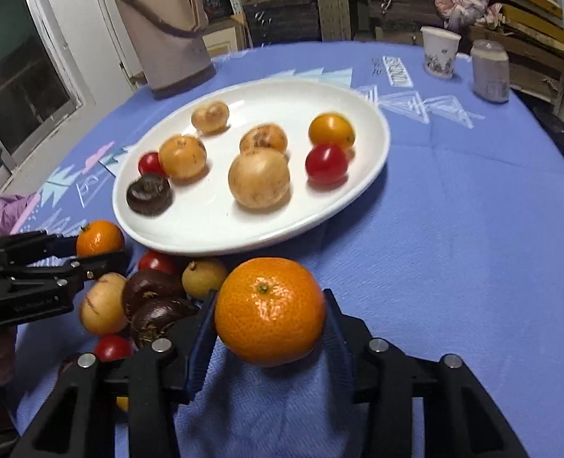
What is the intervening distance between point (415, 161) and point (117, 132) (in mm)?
508

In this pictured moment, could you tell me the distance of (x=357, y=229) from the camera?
171 millimetres

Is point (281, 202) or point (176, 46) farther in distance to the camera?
point (176, 46)

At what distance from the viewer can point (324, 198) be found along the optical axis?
0.185 m

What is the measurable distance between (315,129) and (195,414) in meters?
0.215

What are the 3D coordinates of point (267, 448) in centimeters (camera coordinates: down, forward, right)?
(11.1, 9.6, -0.5)

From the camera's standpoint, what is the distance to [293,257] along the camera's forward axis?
0.167 metres

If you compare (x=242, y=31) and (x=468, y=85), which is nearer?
(x=468, y=85)

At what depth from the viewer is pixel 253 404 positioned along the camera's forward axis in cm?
11.3

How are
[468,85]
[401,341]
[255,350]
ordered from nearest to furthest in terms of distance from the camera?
[255,350], [401,341], [468,85]

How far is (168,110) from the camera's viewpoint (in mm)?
403

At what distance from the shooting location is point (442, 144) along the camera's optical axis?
8.40 inches

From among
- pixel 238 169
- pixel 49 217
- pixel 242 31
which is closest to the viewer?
pixel 238 169

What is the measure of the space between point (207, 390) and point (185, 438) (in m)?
0.034

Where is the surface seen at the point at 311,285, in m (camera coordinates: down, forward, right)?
(0.023, 0.102, 0.012)

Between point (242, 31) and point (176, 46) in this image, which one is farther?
point (242, 31)

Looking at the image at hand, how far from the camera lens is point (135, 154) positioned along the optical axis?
24.1 centimetres

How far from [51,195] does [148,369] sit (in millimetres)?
467

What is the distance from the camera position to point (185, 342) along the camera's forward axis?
7.8 cm

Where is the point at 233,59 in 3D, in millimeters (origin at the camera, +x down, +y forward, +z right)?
(-417, 531, -112)

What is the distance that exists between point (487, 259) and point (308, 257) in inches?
5.03

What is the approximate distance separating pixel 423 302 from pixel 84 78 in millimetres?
1656

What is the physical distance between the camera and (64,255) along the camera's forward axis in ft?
0.543
